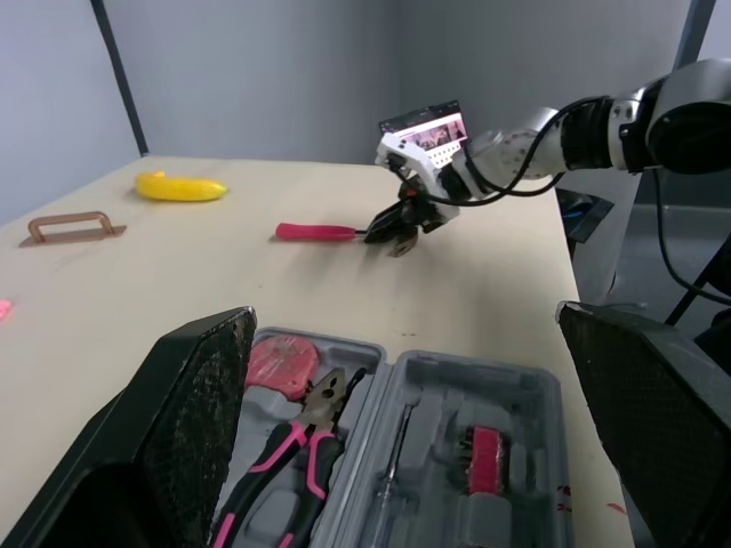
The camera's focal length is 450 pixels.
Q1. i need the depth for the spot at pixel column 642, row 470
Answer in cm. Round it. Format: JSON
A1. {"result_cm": 7}

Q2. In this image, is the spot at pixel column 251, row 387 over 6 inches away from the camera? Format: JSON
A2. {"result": true}

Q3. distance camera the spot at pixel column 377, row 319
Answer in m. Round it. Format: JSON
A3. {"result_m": 0.40}

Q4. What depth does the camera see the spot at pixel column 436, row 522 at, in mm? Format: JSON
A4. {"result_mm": 243}

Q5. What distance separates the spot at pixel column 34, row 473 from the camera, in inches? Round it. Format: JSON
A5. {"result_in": 11}

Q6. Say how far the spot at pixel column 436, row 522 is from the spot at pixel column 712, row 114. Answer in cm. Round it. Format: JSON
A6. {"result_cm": 31}

